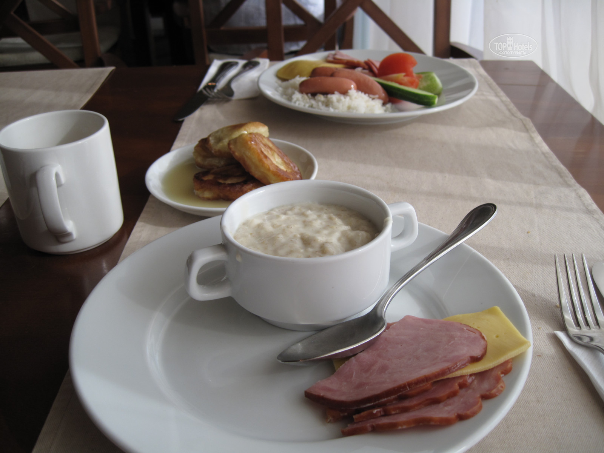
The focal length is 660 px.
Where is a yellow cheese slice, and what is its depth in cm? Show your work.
Pixel: (495, 337)
Endpoints: (491, 368), (493, 307)
Size in the image = sqrt((493 - 491)^2 + (368 - 307)^2) = 61 px
Physical size ≈ 3.5 cm
Distance from the camera = focal length * physical size / size in the image = 660 * 3.5 / 61 = 37.9 cm
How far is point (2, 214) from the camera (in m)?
0.606
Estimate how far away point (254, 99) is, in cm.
92.4
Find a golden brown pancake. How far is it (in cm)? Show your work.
Pixel: (219, 144)
Endpoints: (195, 162), (261, 122)
Size in the image = sqrt((261 - 195)^2 + (162 - 122)^2) = 77 px
Physical size ≈ 7.6 cm
Distance from the camera = focal length * physical size / size in the image = 660 * 7.6 / 77 = 65.1 cm
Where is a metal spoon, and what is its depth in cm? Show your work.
Pixel: (376, 317)
Endpoints: (282, 362), (496, 208)
Size in the image = sqrt((496 - 282)^2 + (362 - 208)^2) = 264 px
Physical size ≈ 16.4 cm
Distance from the camera = focal length * physical size / size in the image = 660 * 16.4 / 264 = 41.0 cm
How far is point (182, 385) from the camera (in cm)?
38.8
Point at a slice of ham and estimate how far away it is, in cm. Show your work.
Pixel: (400, 363)
Endpoints: (308, 397), (478, 330)
Size in the image = sqrt((478 - 308)^2 + (397 - 330)^2) = 183 px
Physical size ≈ 10.4 cm
Distance from the camera = focal length * physical size / size in the image = 660 * 10.4 / 183 = 37.5 cm
